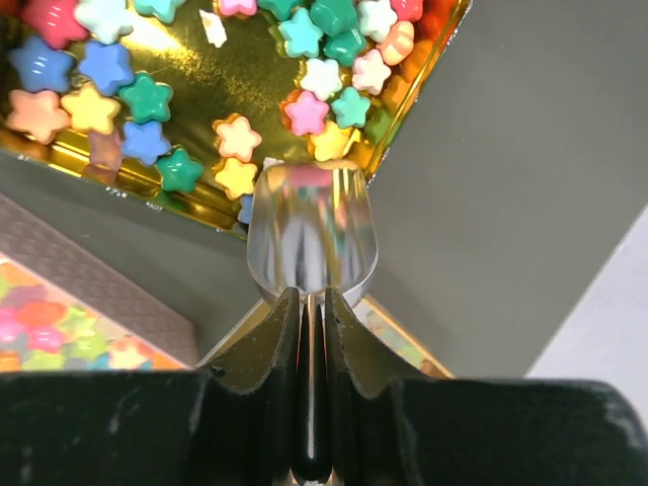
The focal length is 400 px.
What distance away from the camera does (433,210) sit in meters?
0.30

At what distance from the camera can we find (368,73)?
0.23m

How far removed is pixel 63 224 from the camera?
0.702ft

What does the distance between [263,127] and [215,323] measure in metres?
0.14

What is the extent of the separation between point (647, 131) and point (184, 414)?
0.46 meters

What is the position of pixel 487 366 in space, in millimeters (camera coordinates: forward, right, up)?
(405, 168, -123)

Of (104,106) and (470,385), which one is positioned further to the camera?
(104,106)

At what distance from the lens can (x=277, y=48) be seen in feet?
0.68

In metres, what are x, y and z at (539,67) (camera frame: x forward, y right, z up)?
(0.285, 0.157, 0.130)

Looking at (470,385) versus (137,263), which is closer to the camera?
(470,385)

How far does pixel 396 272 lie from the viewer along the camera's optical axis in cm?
31.2

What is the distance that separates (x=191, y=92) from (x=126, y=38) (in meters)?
0.04

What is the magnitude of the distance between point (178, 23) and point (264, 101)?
0.05m

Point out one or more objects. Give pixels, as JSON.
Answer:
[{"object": "clear plastic scoop", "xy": [312, 228]}]

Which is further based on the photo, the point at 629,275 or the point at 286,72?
the point at 629,275

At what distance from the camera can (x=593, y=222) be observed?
1.243 ft

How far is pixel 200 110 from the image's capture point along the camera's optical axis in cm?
20.8

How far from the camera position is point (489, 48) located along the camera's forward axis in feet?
0.87
